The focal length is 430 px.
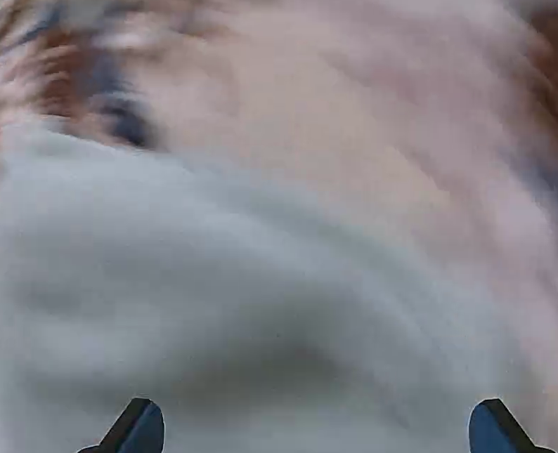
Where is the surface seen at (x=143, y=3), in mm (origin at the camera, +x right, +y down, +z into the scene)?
(-111, -183, 302)

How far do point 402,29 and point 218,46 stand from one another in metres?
0.118

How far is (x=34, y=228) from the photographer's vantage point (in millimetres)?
245

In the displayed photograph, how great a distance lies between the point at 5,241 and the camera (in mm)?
248

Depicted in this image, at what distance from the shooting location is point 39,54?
1.101ft

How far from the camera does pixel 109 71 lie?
1.000 feet

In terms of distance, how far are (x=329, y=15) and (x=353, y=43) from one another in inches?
1.04

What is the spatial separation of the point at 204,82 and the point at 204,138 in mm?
39

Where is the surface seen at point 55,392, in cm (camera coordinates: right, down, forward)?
(-13.8, 9.5, 22.0)

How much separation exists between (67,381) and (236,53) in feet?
0.747

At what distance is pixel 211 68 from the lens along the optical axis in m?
0.270

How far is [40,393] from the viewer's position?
0.221m

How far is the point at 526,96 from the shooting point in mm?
214

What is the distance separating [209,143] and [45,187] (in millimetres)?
112

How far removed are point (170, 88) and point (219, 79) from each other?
0.038 meters

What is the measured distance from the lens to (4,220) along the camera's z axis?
0.829 ft

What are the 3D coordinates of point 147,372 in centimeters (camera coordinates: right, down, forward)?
(-7.2, 7.6, 21.3)

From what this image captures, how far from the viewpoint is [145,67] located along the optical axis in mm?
291
